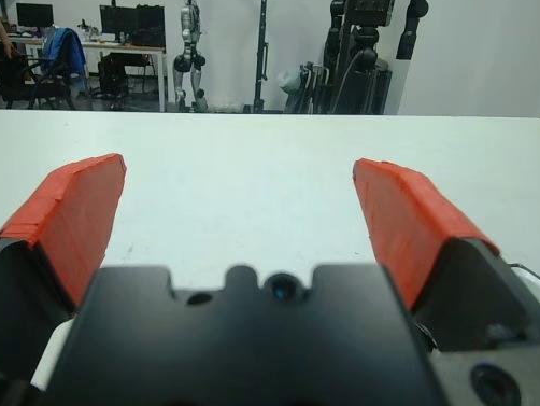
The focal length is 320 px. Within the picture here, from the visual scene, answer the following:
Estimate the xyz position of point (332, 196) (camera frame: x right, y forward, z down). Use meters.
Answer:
(0.066, 0.351, -0.007)

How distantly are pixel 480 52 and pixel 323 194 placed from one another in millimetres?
2775

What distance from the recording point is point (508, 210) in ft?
1.151

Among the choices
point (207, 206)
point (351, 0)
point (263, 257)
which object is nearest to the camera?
point (263, 257)

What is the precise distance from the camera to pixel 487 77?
253.2 cm

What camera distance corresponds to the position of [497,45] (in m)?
2.434

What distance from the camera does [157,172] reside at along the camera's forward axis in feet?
1.204

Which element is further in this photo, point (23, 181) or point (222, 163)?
point (222, 163)

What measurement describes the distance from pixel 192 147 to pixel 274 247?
26.7 cm

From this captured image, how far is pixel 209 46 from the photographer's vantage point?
2.286m

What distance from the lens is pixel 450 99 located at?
2.581 metres

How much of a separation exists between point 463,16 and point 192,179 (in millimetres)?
2739

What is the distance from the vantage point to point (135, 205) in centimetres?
29.3

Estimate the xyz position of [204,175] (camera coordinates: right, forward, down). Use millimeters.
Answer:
(-77, 375, -33)

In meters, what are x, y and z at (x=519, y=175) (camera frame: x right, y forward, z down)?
(0.326, 0.451, -0.037)

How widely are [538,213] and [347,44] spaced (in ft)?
4.654

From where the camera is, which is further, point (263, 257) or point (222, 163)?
point (222, 163)

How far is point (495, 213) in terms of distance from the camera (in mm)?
343

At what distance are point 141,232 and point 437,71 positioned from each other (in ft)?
9.111

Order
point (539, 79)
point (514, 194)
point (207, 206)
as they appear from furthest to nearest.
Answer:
point (539, 79), point (514, 194), point (207, 206)

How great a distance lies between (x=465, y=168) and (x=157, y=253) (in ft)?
1.387

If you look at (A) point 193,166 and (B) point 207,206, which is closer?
(B) point 207,206

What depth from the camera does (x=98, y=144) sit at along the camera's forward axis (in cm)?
44.3
